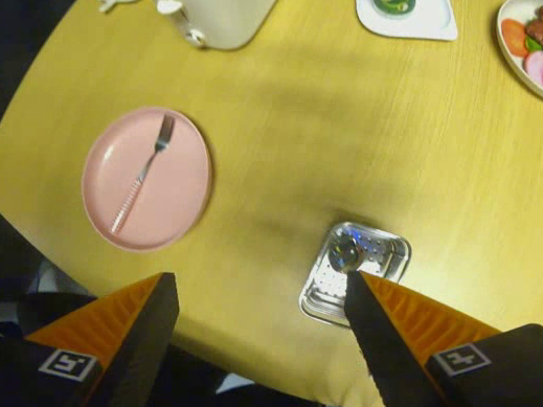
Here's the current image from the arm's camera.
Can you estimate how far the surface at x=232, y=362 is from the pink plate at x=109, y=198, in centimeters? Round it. 30
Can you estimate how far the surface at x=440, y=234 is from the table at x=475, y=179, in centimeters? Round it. 8
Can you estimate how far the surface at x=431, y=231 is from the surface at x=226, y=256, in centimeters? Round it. 23
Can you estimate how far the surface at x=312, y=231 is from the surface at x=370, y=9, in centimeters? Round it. 35
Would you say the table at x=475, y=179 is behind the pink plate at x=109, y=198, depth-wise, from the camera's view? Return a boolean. False
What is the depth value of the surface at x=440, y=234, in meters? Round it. 0.34
